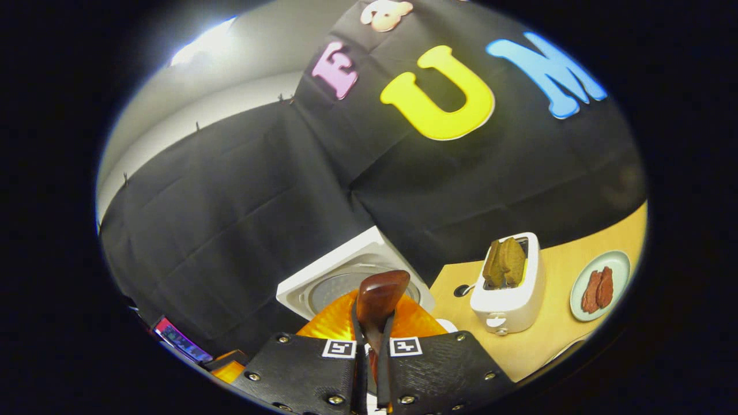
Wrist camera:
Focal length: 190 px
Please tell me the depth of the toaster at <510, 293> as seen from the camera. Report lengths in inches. Approximately 8.2 inches
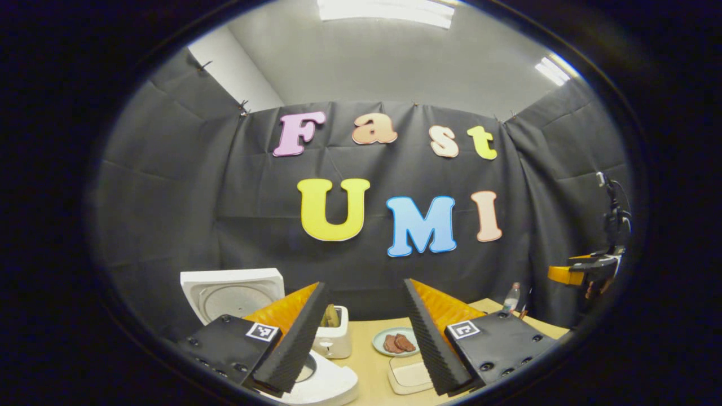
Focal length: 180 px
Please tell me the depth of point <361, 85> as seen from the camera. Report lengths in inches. Approximately 76.6 inches
